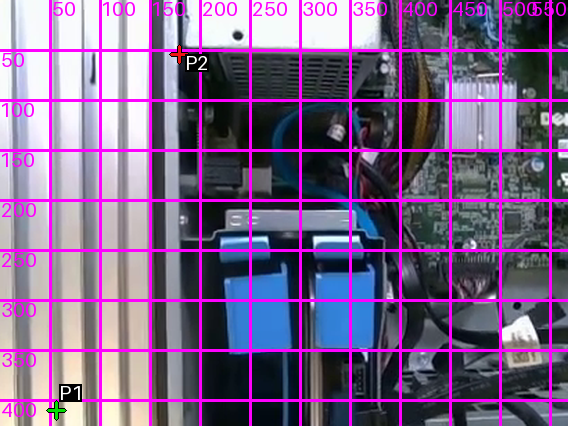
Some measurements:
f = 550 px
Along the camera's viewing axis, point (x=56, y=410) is three hundred thirty-one millimetres out.
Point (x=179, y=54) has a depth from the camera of one hundred seventy-four millimetres.
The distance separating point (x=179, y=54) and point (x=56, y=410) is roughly two hundred fifty-two millimetres.
